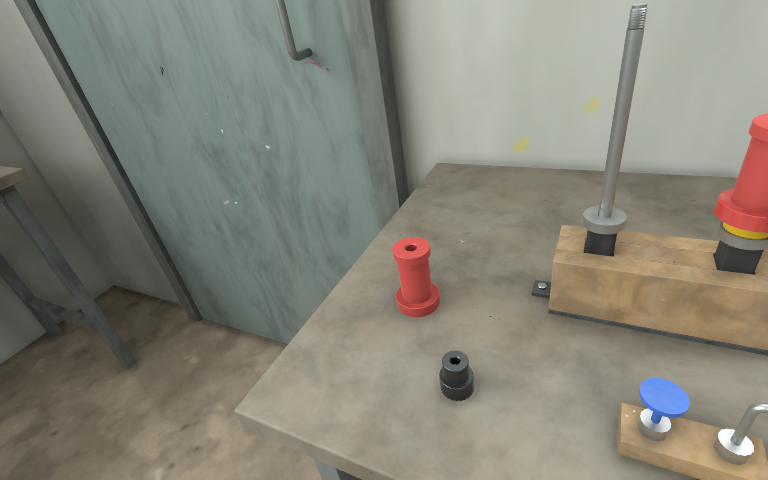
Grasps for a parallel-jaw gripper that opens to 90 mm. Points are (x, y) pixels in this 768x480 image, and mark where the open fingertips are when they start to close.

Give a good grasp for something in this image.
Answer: [[428, 383], [485, 382]]

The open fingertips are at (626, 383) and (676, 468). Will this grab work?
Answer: Yes

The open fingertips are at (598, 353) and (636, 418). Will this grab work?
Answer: No

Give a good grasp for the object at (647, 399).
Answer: [[617, 403], [696, 439]]

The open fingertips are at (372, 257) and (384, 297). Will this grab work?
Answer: No

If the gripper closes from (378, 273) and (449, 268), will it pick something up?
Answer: Yes

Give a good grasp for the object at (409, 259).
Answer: [[386, 274], [440, 267]]

